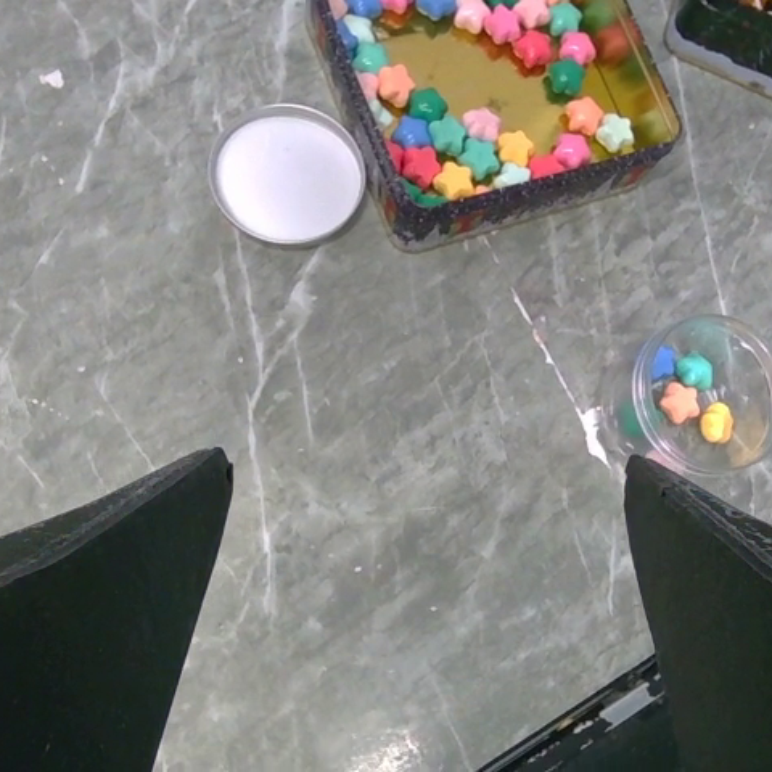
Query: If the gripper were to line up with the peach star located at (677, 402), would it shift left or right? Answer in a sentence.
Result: That's right.
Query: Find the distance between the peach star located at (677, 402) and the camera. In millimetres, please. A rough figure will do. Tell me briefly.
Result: Approximately 390 millimetres.
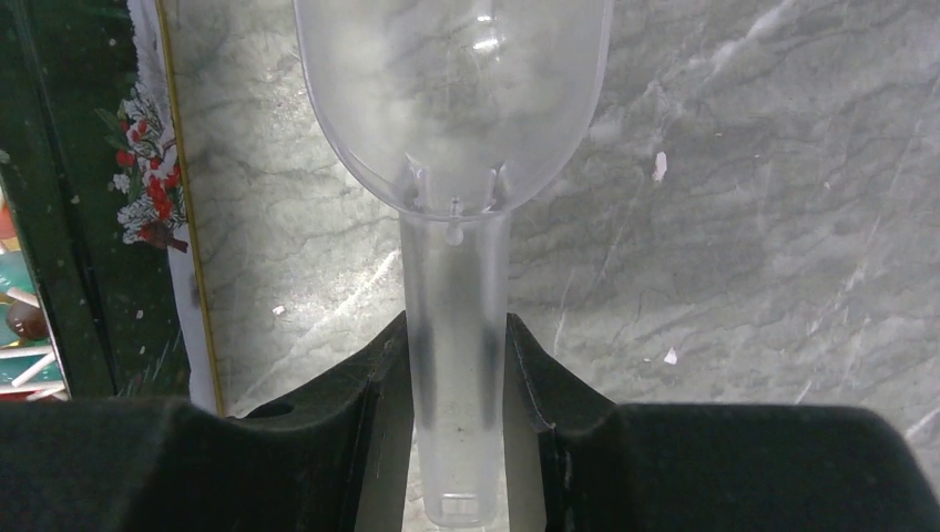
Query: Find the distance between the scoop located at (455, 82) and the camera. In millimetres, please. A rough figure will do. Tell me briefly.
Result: Approximately 124 millimetres.
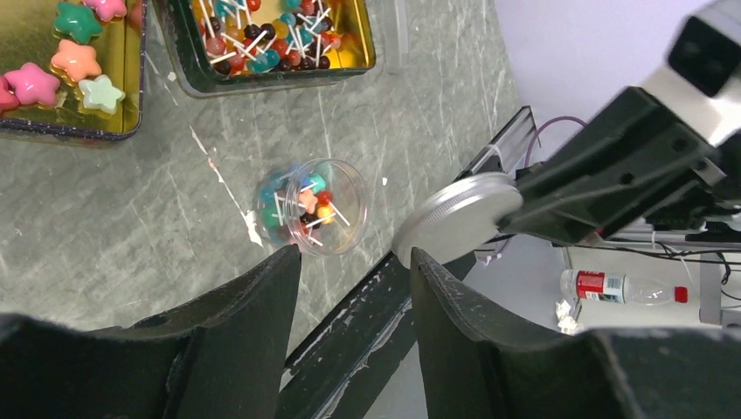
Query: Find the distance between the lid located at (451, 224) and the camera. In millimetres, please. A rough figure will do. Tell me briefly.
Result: Approximately 214 millimetres.
